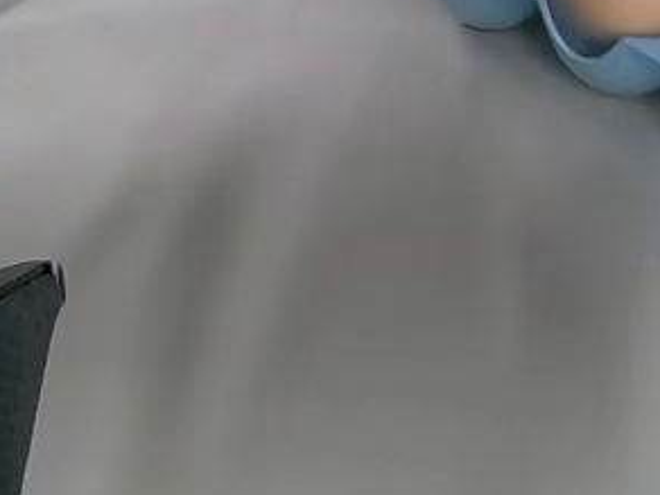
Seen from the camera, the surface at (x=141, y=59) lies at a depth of ten inches.
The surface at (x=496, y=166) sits nine inches from the camera.
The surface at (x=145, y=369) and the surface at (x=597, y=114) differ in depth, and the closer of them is the surface at (x=145, y=369).
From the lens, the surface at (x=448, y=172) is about nine inches away.
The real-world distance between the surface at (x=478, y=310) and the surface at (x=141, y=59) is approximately five inches.
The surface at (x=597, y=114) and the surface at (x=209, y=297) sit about five inches from each other.
